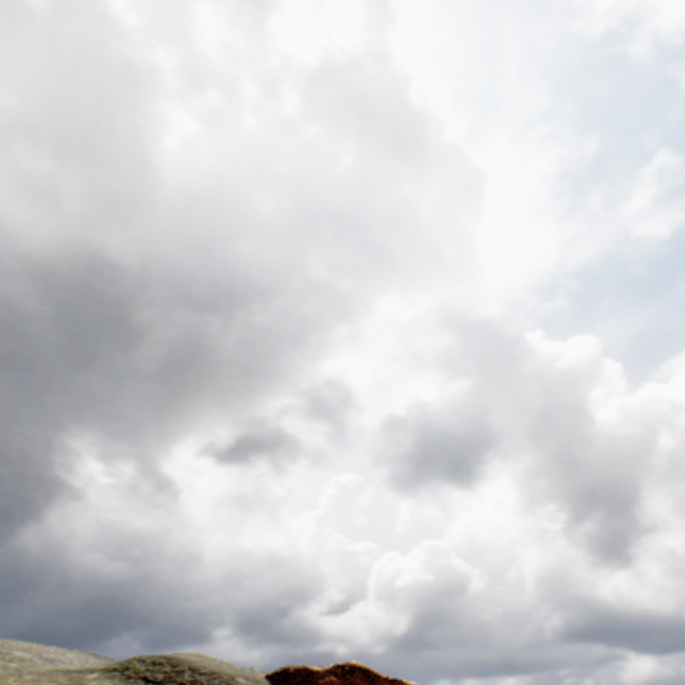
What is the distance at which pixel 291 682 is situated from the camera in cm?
5895

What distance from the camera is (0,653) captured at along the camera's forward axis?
72.8m

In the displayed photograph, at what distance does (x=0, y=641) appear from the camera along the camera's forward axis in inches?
3057

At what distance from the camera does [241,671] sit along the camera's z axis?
61106 millimetres
